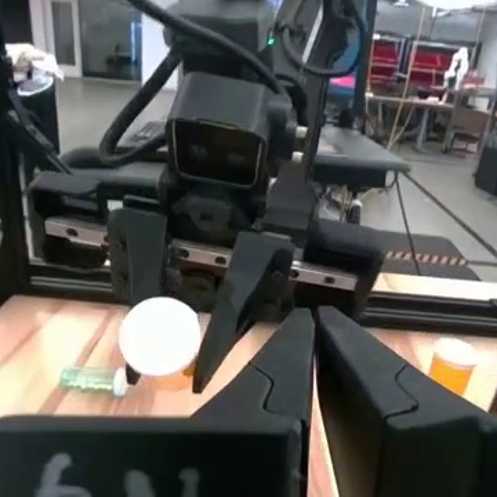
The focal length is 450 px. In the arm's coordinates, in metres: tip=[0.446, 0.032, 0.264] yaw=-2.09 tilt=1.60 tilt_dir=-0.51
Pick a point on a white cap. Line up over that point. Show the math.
White cap: pixel (160, 333)
Spot straight below the gripper: below the picture
Gap right in the picture ≈ -0.045 m
Gap up in the picture ≈ 0.031 m
Picture right, in the arm's axes = (cos(yaw), sin(yaw)) = (cos(-2.09), sin(-2.09)) = (-0.496, -0.868)
Picture up, in the arm's axes = (-sin(yaw), cos(yaw)) = (0.868, -0.496)
Move = gap right × picture right + gap up × picture up = -0.045 × (-0.496, -0.868) + 0.031 × (0.868, -0.496) = (0.049, 0.024) m
Target = tip + move = (0.446, 0.032) + (0.049, 0.024) = (0.495, 0.056) m
Distance to move = √(0.049² + 0.024²) = 0.055 m
Lined up to begin with (within 0.02 m)? 0.055 ≥ 0.02, so no
